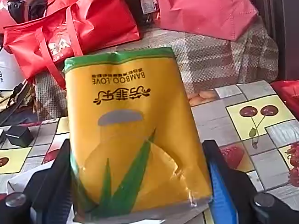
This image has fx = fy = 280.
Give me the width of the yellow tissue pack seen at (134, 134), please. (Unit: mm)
48 millimeters.
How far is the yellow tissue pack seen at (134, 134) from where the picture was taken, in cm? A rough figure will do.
10 centimeters.
